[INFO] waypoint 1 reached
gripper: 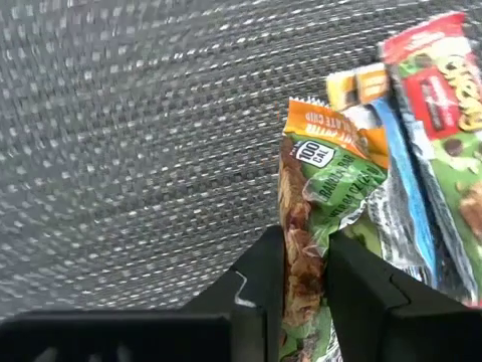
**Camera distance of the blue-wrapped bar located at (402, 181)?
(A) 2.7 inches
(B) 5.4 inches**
B

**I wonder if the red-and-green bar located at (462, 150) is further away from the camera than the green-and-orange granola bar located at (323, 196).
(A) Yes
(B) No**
A

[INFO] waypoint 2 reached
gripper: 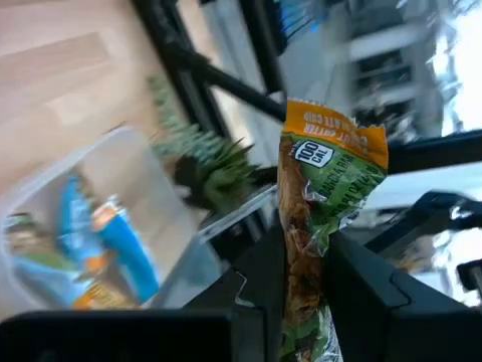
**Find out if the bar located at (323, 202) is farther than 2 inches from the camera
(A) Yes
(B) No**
A

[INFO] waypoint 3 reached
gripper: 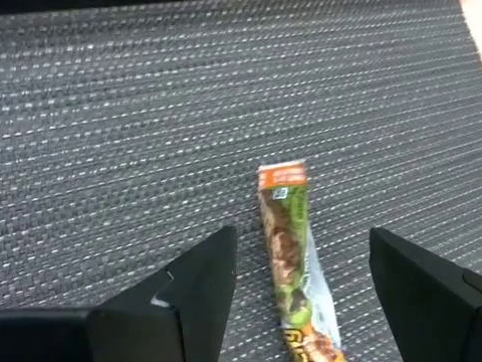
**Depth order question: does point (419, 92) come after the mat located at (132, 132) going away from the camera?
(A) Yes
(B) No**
A

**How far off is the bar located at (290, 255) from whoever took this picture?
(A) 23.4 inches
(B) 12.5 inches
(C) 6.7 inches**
C

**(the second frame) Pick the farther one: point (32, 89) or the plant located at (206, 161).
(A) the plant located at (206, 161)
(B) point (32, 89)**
A

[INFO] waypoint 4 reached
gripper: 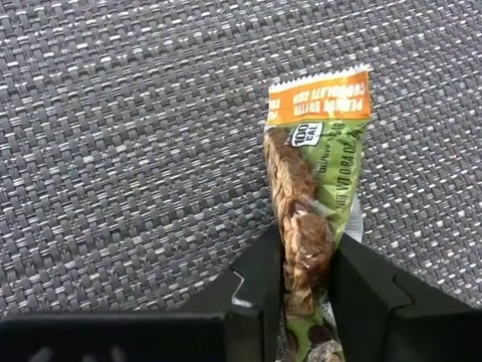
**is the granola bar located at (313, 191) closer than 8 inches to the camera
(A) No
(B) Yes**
B

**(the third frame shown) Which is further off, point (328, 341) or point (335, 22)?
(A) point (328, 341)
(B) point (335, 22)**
B

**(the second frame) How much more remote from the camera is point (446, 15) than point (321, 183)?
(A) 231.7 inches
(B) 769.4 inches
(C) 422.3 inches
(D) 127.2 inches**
D

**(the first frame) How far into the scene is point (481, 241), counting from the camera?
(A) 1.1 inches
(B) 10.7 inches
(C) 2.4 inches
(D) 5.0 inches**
D

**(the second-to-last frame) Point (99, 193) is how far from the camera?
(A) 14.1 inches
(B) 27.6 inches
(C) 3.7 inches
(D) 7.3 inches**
D

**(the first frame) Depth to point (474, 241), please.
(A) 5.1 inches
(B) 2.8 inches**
A

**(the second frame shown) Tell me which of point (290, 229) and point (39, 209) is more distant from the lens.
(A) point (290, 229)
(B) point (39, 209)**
B

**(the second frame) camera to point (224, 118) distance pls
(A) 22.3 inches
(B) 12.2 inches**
A

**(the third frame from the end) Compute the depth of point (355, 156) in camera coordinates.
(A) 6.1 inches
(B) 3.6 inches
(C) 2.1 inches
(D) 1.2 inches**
B

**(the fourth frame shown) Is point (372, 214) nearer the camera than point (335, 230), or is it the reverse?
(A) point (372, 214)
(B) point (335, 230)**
B

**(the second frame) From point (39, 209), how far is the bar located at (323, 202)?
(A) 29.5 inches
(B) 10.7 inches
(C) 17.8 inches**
B

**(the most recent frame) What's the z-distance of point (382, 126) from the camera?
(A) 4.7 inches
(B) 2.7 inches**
A

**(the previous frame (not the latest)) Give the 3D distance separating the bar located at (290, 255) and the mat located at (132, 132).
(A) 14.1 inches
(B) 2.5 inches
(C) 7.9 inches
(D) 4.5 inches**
D

